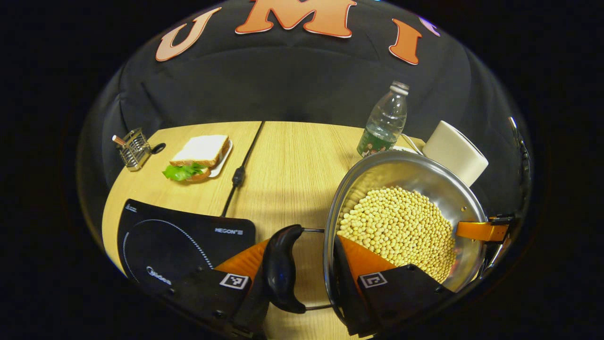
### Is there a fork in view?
no

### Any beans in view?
yes

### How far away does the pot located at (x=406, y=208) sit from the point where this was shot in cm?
18.2 centimeters

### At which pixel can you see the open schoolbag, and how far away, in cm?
open schoolbag not found

